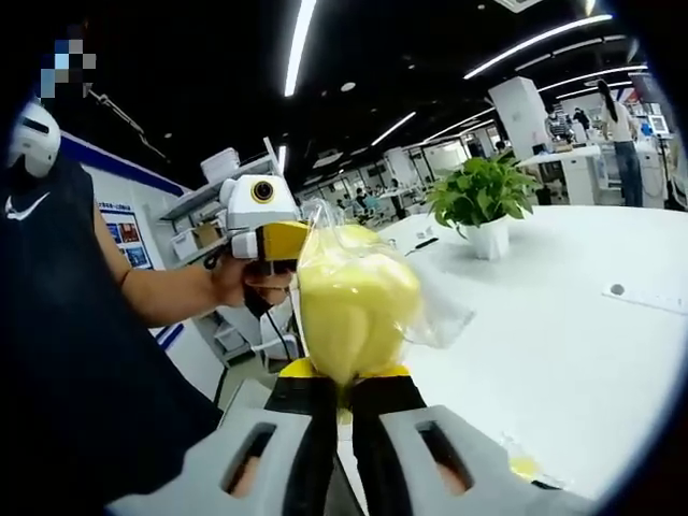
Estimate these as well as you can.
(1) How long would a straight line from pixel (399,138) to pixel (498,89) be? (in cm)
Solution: approx 309.4 centimeters
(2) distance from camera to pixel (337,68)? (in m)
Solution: Maybe 2.275 meters.
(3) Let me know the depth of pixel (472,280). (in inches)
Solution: That's 22.7 inches.
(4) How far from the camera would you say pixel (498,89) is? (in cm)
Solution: Approximately 326.2 centimeters.
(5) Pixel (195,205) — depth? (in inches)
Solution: The depth is 85.3 inches.
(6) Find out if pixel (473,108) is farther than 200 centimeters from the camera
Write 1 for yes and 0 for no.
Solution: 1
